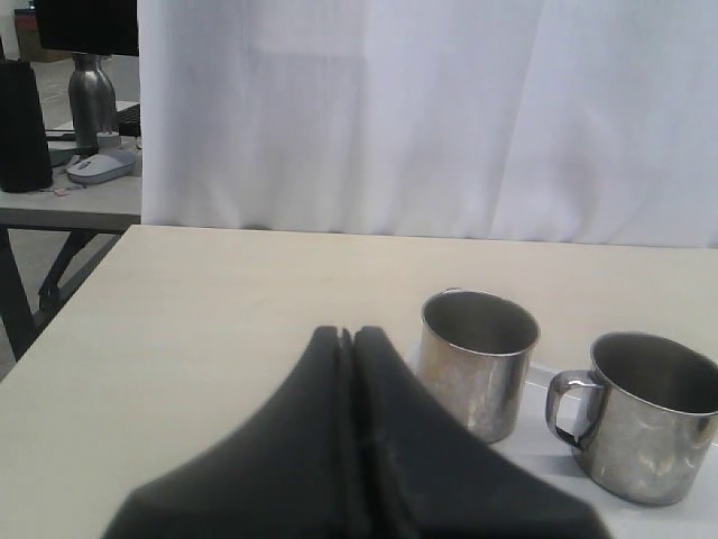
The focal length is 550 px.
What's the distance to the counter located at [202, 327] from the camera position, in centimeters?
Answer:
About 50.2 cm.
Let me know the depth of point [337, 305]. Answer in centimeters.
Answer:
About 54.8 cm.
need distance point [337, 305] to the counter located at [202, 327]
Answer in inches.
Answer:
About 5.1 in.
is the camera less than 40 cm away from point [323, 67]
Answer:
No.
